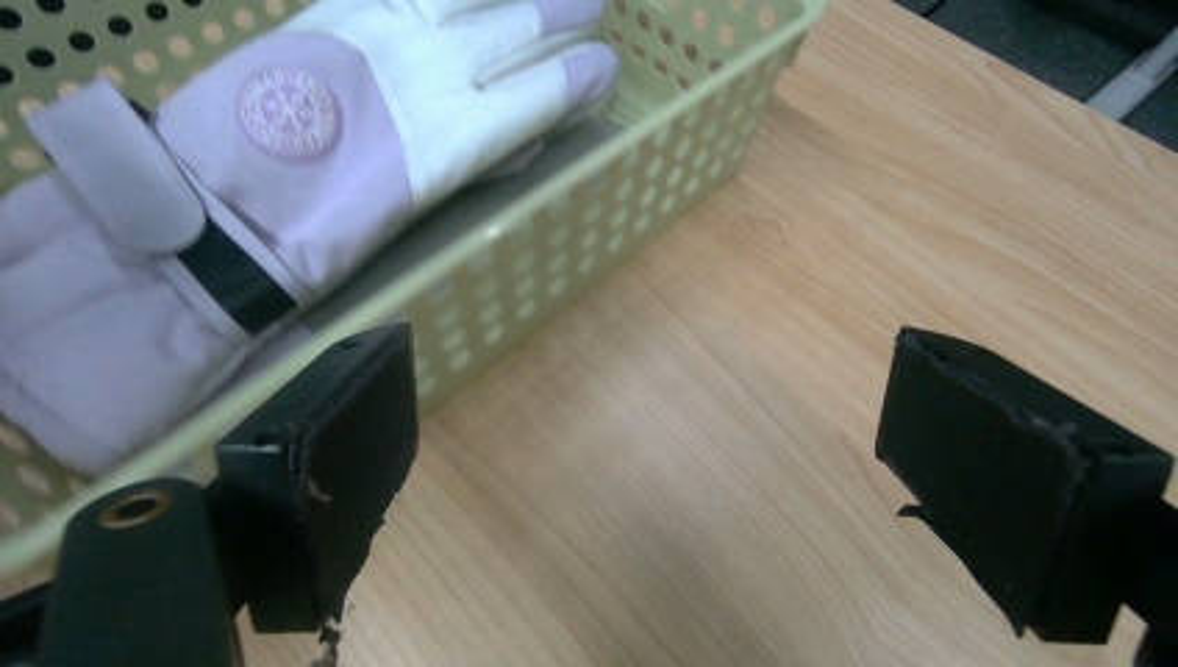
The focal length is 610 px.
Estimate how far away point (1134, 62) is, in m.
1.231
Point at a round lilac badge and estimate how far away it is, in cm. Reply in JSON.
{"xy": [287, 106], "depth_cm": 19.2}
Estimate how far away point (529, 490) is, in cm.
20.8
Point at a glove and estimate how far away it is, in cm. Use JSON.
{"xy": [201, 215], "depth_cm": 17.7}
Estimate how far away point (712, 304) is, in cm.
24.8
